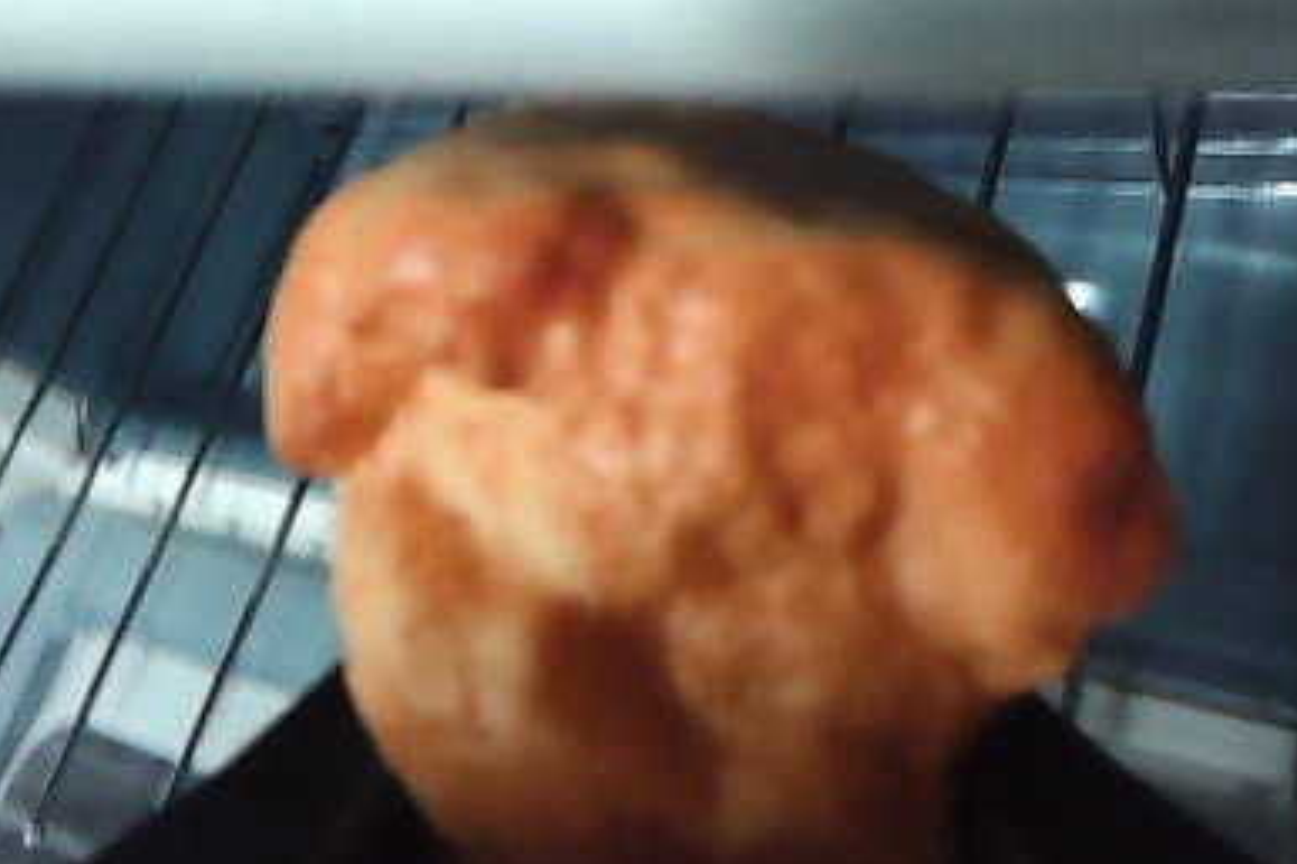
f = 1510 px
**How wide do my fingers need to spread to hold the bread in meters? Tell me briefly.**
Just about 0.043 metres.

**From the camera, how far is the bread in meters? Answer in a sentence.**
It's about 0.073 metres away.

